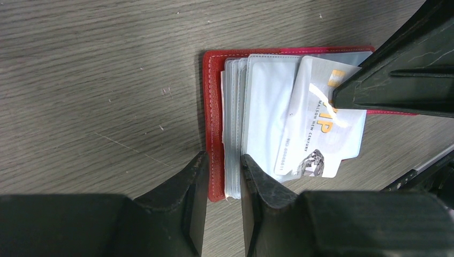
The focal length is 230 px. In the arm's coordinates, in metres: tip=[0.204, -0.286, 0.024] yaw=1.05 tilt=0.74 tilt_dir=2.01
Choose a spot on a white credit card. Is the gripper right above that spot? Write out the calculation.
White credit card: at (322, 136)
Going straight down, the gripper lands at: (218, 154)
Error right in the picture ≈ 0.077 m
Error up in the picture ≈ 0.006 m
Picture right, in the arm's axes = (cos(yaw), sin(yaw)) = (cos(1.05), sin(1.05)) = (0.498, 0.867)
Picture up, in the arm's axes = (-sin(yaw), cos(yaw)) = (-0.867, 0.498)
Move = error right × picture right + error up × picture up = 0.077 × (0.498, 0.867) + 0.006 × (-0.867, 0.498) = (0.033, 0.070) m
Goal = tip + move = (0.204, -0.286) + (0.033, 0.070) = (0.237, -0.216) m
Length of the move = √(0.033² + 0.070²) = 0.077 m
Lined up (within 0.02 m)? 0.077 ≥ 0.02, so no
